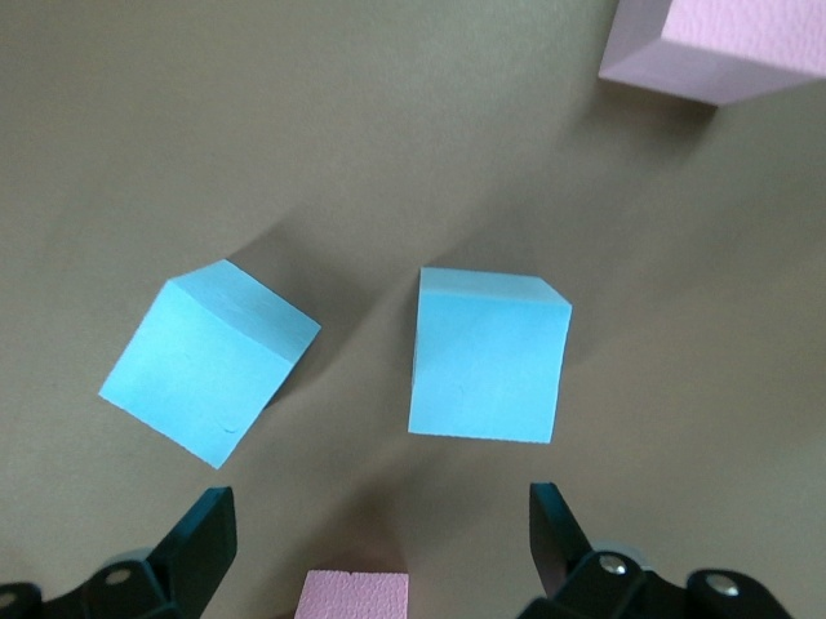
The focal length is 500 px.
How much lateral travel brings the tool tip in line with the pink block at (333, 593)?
left by 0.035 m
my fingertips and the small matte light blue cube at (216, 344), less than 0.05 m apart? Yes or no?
no
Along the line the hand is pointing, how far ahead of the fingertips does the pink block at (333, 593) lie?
~0.107 m
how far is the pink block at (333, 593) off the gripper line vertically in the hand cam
down by 0.115 m
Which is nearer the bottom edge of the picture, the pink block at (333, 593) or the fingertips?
the pink block at (333, 593)
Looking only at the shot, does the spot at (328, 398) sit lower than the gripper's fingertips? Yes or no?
no
